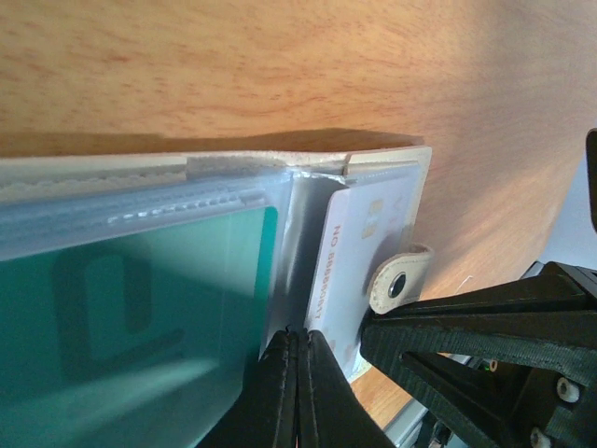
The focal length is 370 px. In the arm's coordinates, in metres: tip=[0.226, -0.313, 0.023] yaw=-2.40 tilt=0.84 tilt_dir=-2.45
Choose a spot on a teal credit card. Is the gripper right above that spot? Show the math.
Teal credit card: pixel (133, 331)
Going straight down, the gripper lands at: (262, 324)
Gap right in the picture ≈ -0.036 m
Gap up in the picture ≈ 0.030 m
Picture right, in the arm's axes = (cos(yaw), sin(yaw)) = (cos(-2.40), sin(-2.40)) = (-0.737, -0.675)
Picture up, in the arm's axes = (-sin(yaw), cos(yaw)) = (0.675, -0.737)
Move = gap right * picture right + gap up * picture up = -0.036 * (-0.737, -0.675) + 0.030 * (0.675, -0.737) = (0.047, 0.002) m
Target = tip + move = (0.226, -0.313) + (0.047, 0.002) = (0.273, -0.311) m
Length of the move = sqrt(0.047^2 + 0.002^2) = 0.047 m
Lined up (within 0.02 m)? 0.047 >= 0.02, so no
